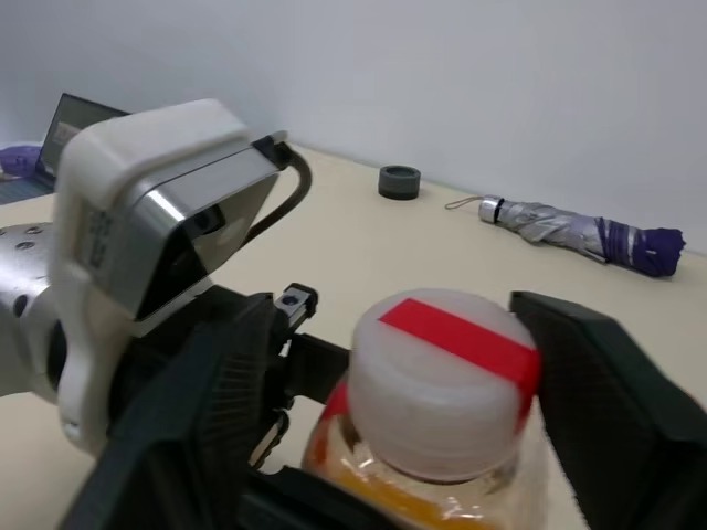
Query: How broad is the cap seen at [445, 364] in meters? Just the number.
Result: 0.036
Query: Range to the cap seen at [445, 364] in meters? Just the number.
Result: 0.082
